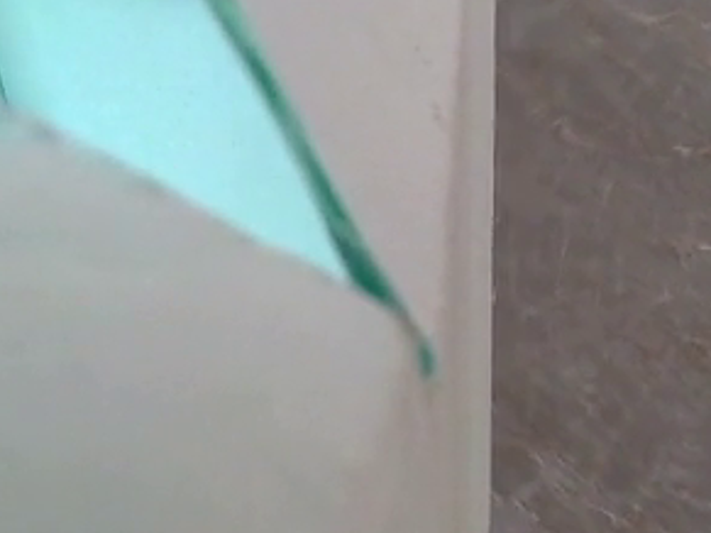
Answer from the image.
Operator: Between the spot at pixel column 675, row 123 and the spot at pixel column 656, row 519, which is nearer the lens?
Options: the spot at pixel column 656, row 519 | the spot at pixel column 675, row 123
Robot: the spot at pixel column 656, row 519
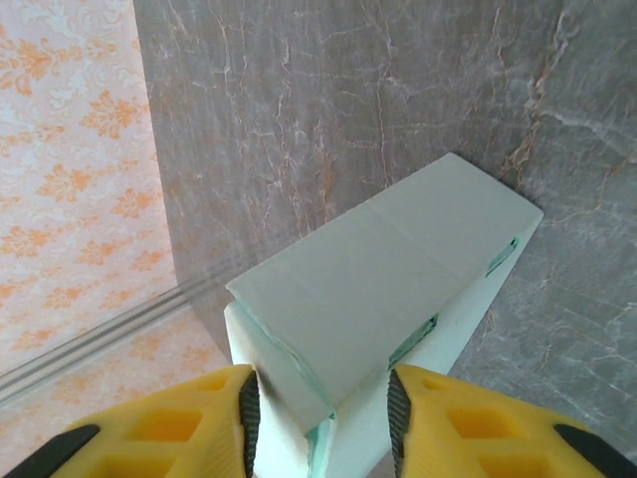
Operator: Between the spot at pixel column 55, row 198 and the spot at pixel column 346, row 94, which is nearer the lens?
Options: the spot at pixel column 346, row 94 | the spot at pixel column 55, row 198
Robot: the spot at pixel column 346, row 94
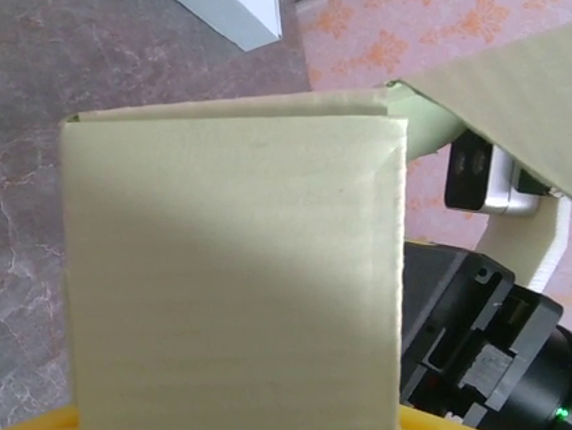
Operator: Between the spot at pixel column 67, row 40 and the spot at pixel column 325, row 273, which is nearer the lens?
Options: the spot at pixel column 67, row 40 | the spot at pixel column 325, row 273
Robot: the spot at pixel column 325, row 273
